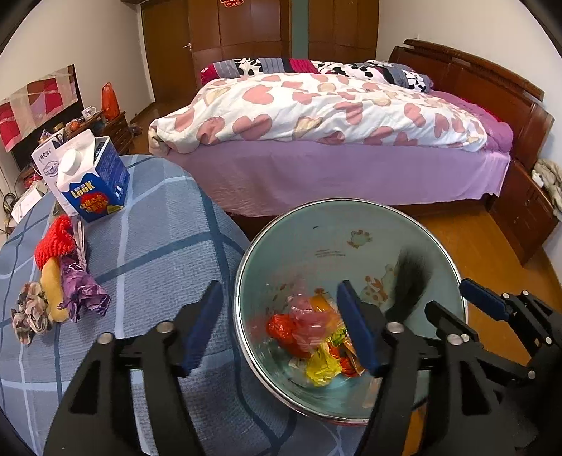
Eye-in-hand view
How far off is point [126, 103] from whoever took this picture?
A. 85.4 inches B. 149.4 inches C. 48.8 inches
A.

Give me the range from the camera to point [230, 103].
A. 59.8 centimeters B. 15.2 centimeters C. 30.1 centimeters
A.

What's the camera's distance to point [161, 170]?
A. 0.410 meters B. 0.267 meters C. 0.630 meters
B.

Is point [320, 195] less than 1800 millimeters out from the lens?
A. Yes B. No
A.

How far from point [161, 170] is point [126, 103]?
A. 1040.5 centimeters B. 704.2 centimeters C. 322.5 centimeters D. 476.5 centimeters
C.

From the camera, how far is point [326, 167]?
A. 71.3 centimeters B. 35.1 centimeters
A.

